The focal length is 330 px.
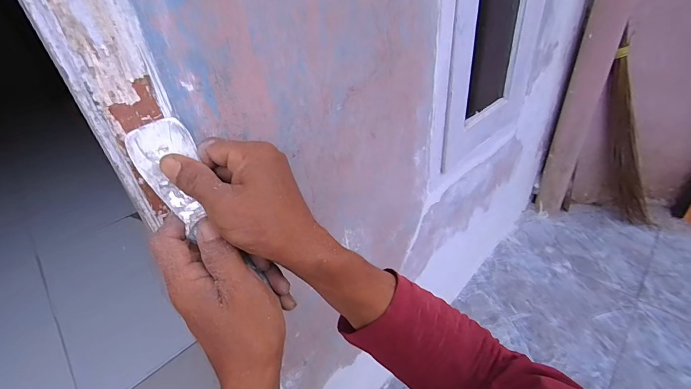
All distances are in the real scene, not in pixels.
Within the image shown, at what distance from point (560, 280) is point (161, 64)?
1.179m

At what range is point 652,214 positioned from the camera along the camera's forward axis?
1220 mm

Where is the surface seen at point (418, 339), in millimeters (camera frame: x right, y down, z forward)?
(66, 132, 300)

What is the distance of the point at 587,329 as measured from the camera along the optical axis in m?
0.890

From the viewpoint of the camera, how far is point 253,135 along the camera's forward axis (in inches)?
12.75

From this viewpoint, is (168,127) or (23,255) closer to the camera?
(168,127)

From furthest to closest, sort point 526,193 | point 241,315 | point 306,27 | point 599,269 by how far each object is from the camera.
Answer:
1. point 526,193
2. point 599,269
3. point 306,27
4. point 241,315

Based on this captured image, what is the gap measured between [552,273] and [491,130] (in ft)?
1.907

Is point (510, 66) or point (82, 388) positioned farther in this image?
point (82, 388)

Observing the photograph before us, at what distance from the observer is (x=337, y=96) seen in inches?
15.28

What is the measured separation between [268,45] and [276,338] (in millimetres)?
251

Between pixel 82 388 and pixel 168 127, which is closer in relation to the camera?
pixel 168 127

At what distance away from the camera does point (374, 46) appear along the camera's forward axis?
0.399 metres

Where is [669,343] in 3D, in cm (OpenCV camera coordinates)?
(83.2, 38.3, 84.6)

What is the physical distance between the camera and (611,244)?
112.5 centimetres

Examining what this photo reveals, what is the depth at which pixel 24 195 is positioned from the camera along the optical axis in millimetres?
1565

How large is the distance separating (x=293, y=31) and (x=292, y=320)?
1.269 ft

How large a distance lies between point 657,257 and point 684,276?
8.0 centimetres

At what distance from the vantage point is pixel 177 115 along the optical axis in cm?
26.9

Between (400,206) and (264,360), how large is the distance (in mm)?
406

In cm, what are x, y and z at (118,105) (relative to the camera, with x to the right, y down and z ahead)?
(-16.5, -6.5, 24.0)

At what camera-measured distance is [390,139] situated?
503 millimetres

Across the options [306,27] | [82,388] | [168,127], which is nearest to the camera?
[168,127]
